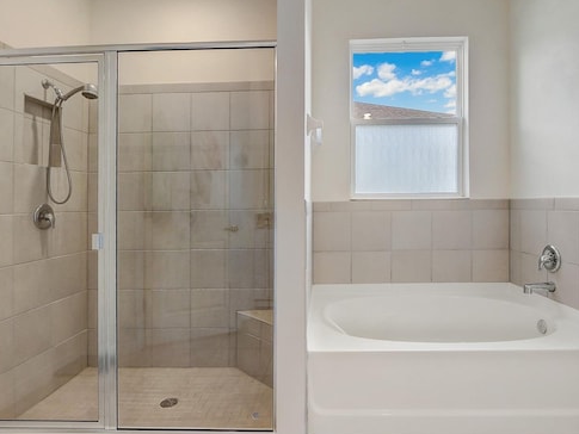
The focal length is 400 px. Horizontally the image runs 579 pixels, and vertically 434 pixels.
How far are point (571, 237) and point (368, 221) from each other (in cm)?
116

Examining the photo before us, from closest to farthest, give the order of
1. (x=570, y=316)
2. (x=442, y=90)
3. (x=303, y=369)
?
1. (x=303, y=369)
2. (x=570, y=316)
3. (x=442, y=90)

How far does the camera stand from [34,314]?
203cm

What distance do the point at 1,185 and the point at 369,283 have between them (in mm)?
2121

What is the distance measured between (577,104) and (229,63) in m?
1.77

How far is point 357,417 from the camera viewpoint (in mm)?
1756

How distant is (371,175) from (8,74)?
2099mm

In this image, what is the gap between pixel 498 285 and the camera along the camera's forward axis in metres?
2.60

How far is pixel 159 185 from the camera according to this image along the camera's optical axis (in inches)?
79.1

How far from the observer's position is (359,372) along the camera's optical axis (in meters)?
1.74

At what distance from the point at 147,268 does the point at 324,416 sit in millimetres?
1089

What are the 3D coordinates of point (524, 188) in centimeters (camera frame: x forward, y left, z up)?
(242, -150, 18)

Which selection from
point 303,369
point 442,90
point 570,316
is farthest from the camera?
point 442,90

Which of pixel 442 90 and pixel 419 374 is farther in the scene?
pixel 442 90

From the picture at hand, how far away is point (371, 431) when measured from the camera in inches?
69.0

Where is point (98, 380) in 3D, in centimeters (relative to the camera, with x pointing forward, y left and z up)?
(196, 90, -77)

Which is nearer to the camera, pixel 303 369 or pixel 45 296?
pixel 303 369

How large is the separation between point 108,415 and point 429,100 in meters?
2.64

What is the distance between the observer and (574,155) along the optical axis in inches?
77.5

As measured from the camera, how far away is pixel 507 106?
258 cm

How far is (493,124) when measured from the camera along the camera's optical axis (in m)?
2.60

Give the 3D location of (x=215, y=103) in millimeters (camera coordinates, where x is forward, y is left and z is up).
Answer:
(1963, 359, 561)
